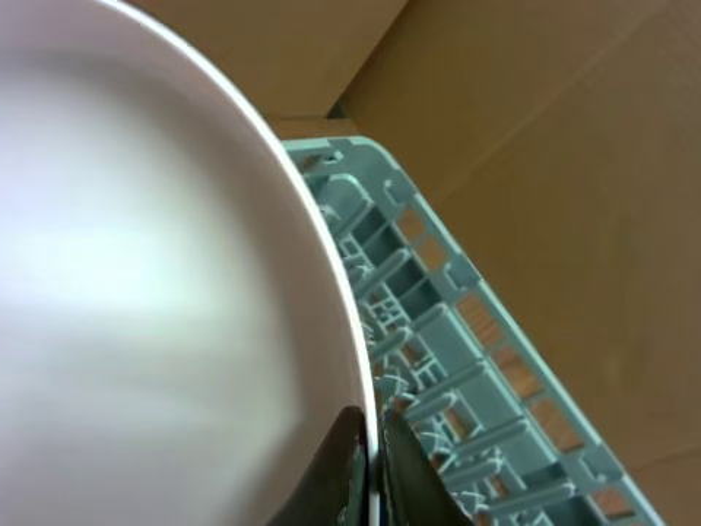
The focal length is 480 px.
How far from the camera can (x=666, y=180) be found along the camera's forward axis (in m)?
0.419

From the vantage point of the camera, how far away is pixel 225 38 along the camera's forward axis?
1.293 ft

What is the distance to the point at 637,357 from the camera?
0.476 meters

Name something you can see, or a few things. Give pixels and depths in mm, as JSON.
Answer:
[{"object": "rack", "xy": [475, 382], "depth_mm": 377}, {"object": "plate", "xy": [111, 278], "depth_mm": 133}]

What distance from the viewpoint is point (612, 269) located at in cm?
46.8

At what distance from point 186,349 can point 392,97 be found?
50.7cm

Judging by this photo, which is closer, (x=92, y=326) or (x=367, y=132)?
(x=92, y=326)

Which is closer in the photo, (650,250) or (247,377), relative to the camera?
(247,377)

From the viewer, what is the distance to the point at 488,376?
373mm

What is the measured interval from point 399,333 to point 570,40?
0.321 metres

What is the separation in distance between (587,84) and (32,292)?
18.53 inches

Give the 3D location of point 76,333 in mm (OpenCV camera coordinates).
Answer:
(-77, 20, 135)

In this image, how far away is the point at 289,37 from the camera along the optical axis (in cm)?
43.8

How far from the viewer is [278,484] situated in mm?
125

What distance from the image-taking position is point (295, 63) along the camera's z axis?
47.7 centimetres

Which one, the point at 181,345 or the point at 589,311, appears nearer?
the point at 181,345

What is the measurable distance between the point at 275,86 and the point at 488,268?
31.3 cm

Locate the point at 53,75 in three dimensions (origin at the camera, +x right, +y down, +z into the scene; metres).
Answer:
(-0.072, -0.046, 0.117)
